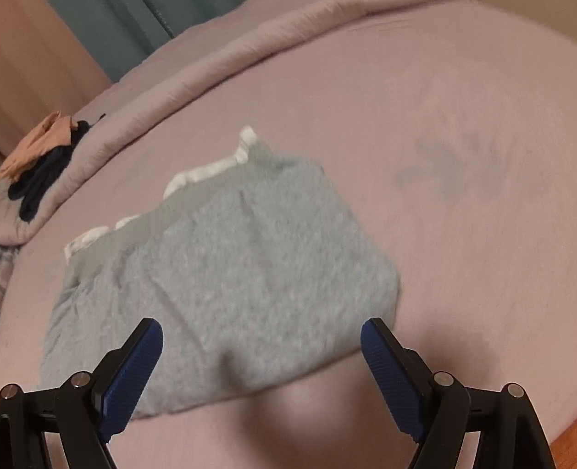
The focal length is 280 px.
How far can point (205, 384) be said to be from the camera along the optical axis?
0.155 m

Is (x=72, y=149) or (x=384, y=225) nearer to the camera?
(x=384, y=225)

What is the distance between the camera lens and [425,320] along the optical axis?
0.153 meters

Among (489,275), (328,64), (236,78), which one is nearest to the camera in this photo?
(489,275)

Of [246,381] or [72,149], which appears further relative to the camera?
[72,149]

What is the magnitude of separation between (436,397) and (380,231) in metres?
0.149

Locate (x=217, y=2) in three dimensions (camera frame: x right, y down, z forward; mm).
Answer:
(-293, -1059, 939)

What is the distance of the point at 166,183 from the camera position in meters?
0.380

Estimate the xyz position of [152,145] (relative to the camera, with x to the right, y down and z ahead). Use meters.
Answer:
(-0.273, -0.183, 0.507)

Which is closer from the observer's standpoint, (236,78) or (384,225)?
(384,225)

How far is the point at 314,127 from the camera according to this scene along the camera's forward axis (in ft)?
1.024

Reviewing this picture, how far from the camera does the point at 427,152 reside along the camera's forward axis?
0.226 meters

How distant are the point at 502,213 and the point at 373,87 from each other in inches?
9.28

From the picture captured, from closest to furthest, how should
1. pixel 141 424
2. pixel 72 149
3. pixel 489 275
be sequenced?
1. pixel 489 275
2. pixel 141 424
3. pixel 72 149

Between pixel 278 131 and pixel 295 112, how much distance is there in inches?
1.66

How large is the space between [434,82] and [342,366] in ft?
1.089

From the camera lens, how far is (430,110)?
256mm

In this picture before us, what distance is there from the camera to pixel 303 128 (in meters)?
0.320

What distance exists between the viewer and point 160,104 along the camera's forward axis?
530 mm

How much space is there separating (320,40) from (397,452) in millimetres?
653

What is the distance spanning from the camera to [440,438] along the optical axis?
0.153 ft

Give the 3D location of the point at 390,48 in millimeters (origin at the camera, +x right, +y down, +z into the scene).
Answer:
(175, -307, 374)
